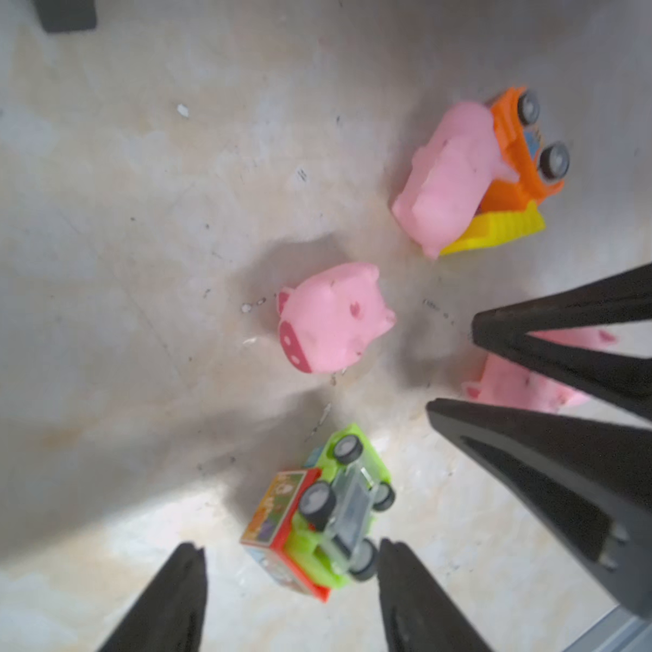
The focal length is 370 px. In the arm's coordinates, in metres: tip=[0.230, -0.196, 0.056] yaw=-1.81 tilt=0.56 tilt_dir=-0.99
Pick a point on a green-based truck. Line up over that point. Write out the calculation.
Green-based truck: pixel (324, 514)
Where the gripper would land: (230, 476)
Gap right in the image ≈ 0.017 m
Gap up in the image ≈ 0.002 m
Image right, in the arm's axes = (cos(yaw), sin(yaw)) = (cos(-1.81), sin(-1.81)) = (-0.237, -0.972)
Image up, in the arm's axes = (-sin(yaw), cos(yaw)) = (0.972, -0.237)
Move = gap right · image right + gap up · image up = 0.017 · (-0.237, -0.972) + 0.002 · (0.972, -0.237) = (-0.002, -0.017) m
Target = tip + move = (0.230, -0.196) + (-0.002, -0.017) = (0.228, -0.213) m
Distance to move = √((-0.002)² + (-0.017)²) = 0.017 m
Already lined up (within 0.02 m)? 0.017 < 0.02, so yes
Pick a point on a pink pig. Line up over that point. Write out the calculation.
Pink pig: pixel (334, 318)
Where the gripper would land: (230, 476)
Gap right in the image ≈ 0.027 m
Gap up in the image ≈ 0.055 m
Image right, in the arm's axes = (cos(yaw), sin(yaw)) = (cos(-1.81), sin(-1.81)) = (-0.237, -0.972)
Image up, in the arm's axes = (-sin(yaw), cos(yaw)) = (0.972, -0.237)
Move = gap right · image right + gap up · image up = 0.027 · (-0.237, -0.972) + 0.055 · (0.972, -0.237) = (0.047, -0.039) m
Target = tip + move = (0.230, -0.196) + (0.047, -0.039) = (0.277, -0.235) m
Distance to move = √(0.047² + (-0.039)²) = 0.061 m
Already lined up (within 0.02 m)? 0.061 ≥ 0.02, so no
